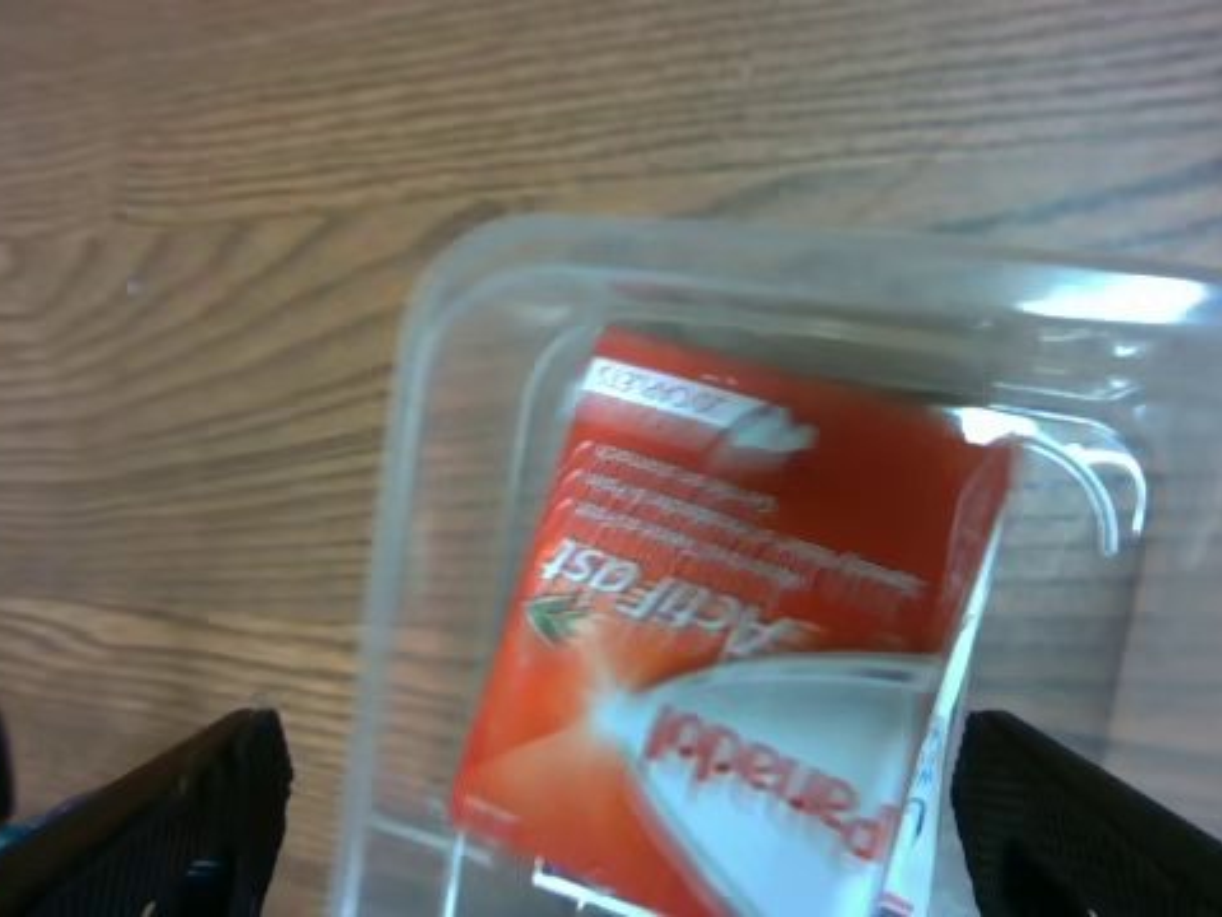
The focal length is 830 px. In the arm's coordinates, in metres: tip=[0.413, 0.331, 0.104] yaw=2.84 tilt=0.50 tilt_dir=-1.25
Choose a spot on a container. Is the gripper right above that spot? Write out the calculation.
Container: at (1207, 635)
Where the gripper would land: (752, 587)
Error right in the image ≈ 0.096 m
Error up in the image ≈ -0.005 m
Image right, in the arm's axes = (cos(yaw), sin(yaw)) = (cos(2.84), sin(2.84)) = (-0.955, 0.297)
Image up, in the arm's axes = (-sin(yaw), cos(yaw)) = (-0.297, -0.955)
Move = error right × image right + error up × image up = 0.096 × (-0.955, 0.297) + (-0.005) × (-0.297, -0.955) = (-0.090, 0.033) m
New position = tip + move = (0.413, 0.331) + (-0.090, 0.033) = (0.323, 0.364) m
Distance to move = √((-0.090)² + 0.033²) = 0.096 m
Lined up (within 0.02 m)? 0.096 ≥ 0.02, so no
